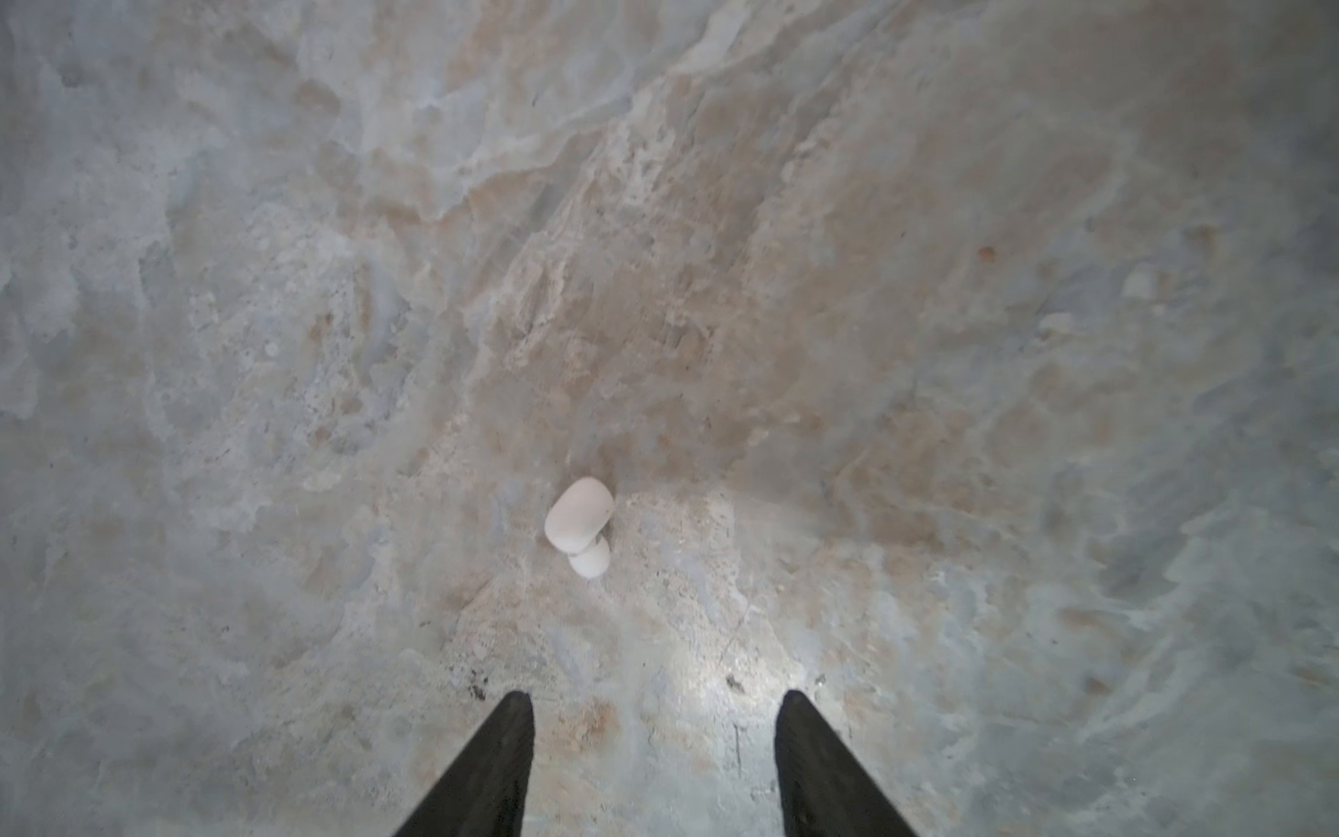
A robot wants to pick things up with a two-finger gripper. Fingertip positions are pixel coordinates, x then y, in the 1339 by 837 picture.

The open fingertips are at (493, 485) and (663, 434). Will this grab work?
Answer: No

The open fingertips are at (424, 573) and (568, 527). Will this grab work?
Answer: No

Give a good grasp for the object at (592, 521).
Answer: [[568, 445], [602, 598]]

